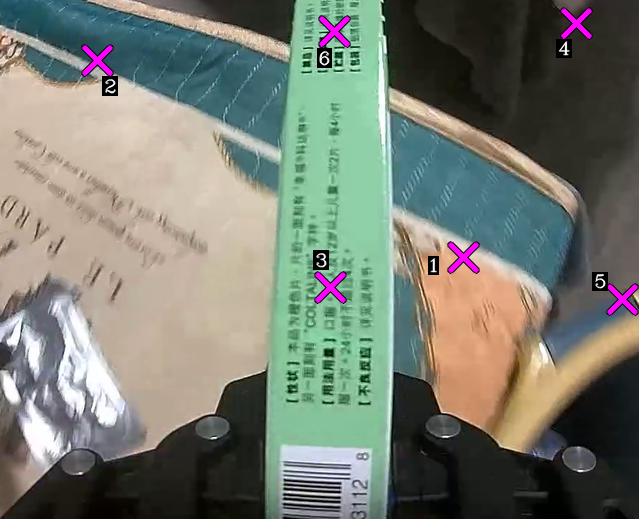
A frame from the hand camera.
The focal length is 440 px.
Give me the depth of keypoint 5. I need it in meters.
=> 0.193 meters
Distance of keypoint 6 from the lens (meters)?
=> 0.085 meters
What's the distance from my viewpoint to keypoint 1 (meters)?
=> 0.218 meters
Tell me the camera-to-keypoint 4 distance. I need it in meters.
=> 0.575 meters
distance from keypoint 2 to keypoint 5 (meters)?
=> 0.357 meters
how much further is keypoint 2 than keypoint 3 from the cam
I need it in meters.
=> 0.179 meters
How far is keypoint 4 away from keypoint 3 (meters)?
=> 0.779 meters
